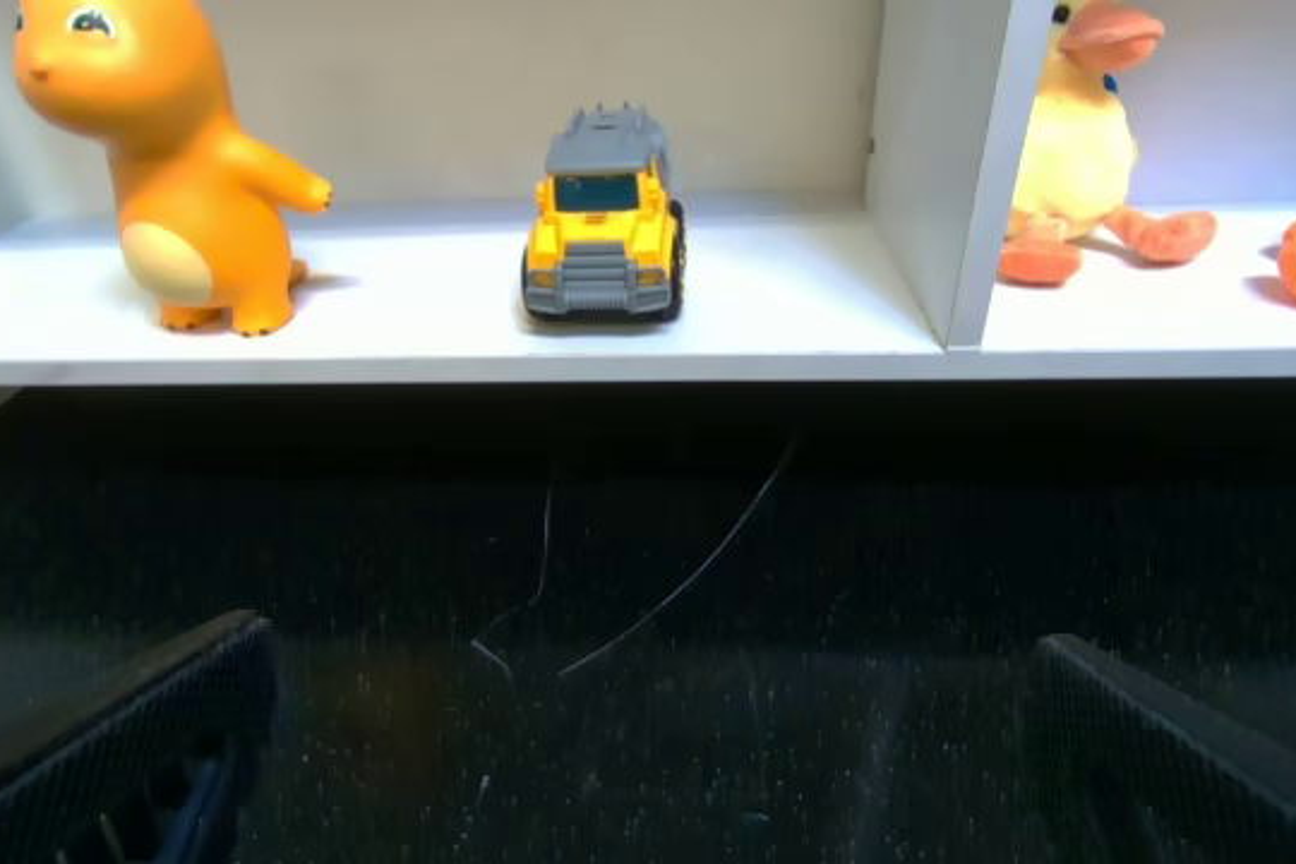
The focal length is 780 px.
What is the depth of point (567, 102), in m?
0.44
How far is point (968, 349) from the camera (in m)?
0.28
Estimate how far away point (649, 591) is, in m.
0.32
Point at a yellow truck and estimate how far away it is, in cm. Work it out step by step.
Position in the image: (606, 255)
Edge pixels: (603, 111), (603, 315)
Apparent size = 315 − 111 = 204 px
Real size ≈ 8.0 cm
Distance from the camera = focal length × real size ÷ apparent size = 780 × 8.0 ÷ 204 = 30.6 cm
